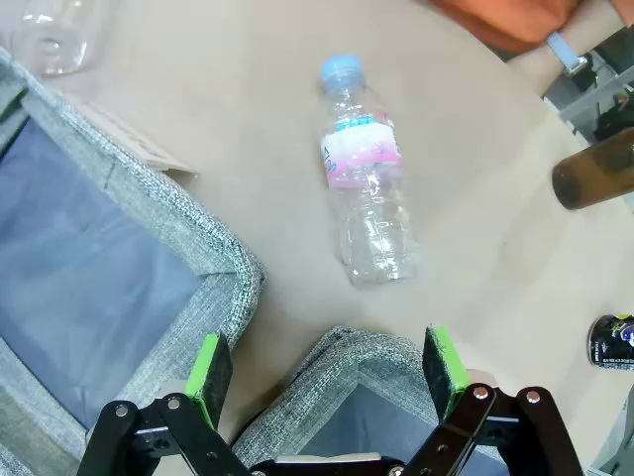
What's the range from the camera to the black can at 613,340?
265 mm
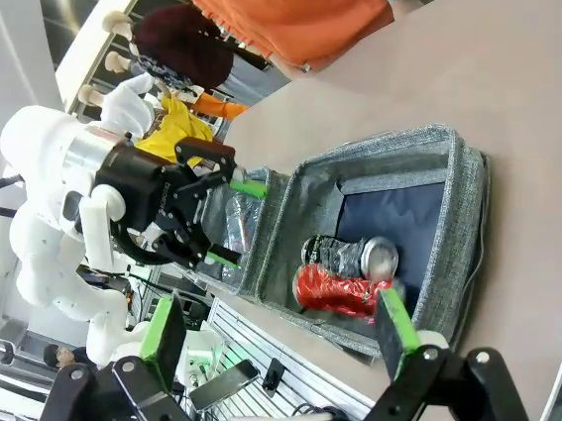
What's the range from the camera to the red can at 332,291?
407 mm
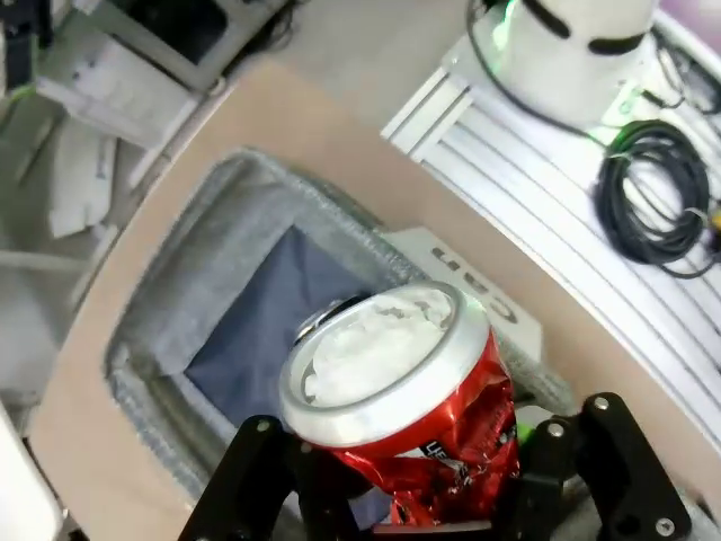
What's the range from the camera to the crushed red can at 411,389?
83 mm
